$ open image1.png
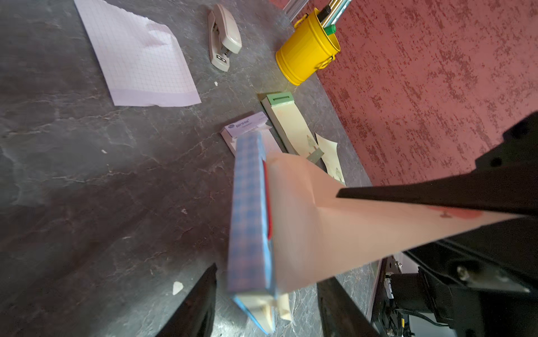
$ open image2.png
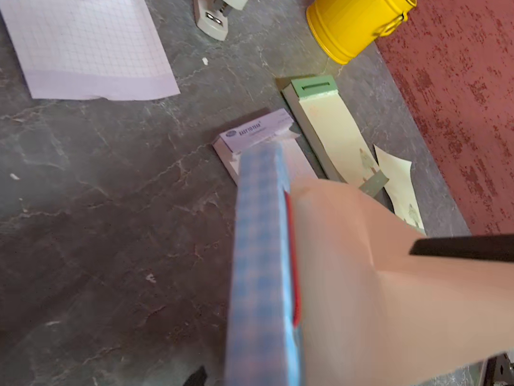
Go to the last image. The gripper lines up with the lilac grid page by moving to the left.
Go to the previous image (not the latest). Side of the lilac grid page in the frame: left.
